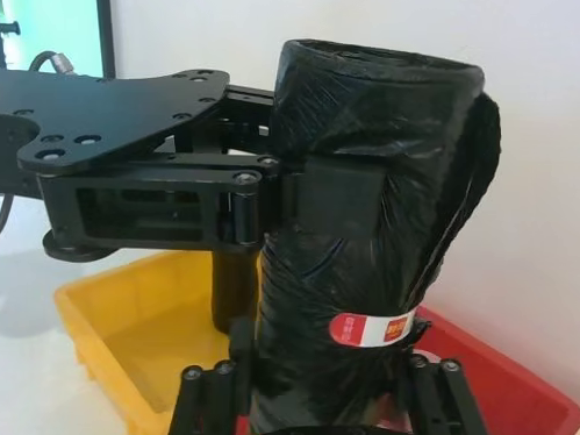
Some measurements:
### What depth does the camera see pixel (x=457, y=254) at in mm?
394 mm

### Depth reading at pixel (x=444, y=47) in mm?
350 mm

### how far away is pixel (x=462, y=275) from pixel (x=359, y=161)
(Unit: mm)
324 mm

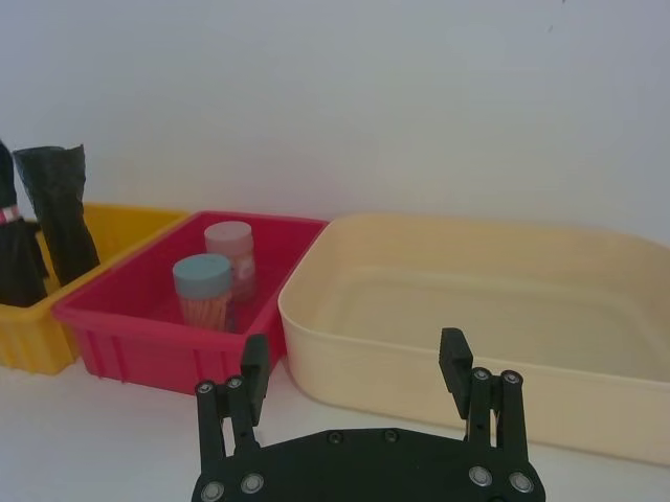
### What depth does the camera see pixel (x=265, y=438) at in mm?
297 mm

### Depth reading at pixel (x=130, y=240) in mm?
549 mm

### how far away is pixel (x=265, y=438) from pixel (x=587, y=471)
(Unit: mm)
215 mm

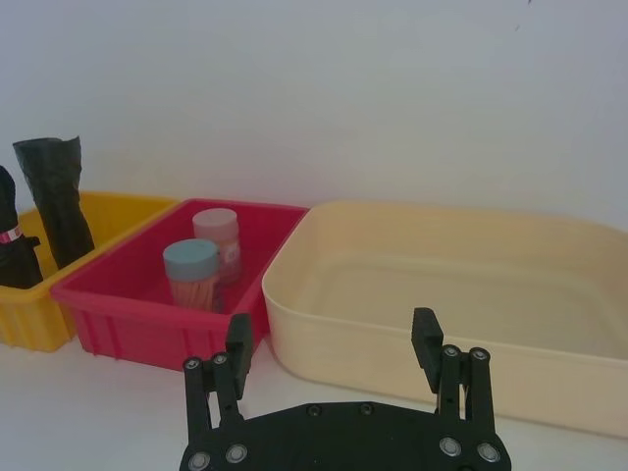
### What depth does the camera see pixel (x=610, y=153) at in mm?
401 mm

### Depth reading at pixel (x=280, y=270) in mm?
358 mm

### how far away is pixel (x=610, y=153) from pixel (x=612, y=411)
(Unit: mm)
277 mm

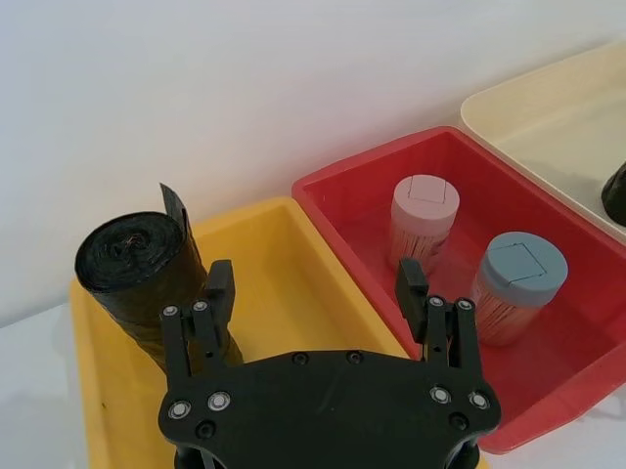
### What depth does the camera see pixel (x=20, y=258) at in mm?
288 mm

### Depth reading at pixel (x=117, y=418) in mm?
223 mm

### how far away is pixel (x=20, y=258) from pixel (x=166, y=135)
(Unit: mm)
145 mm

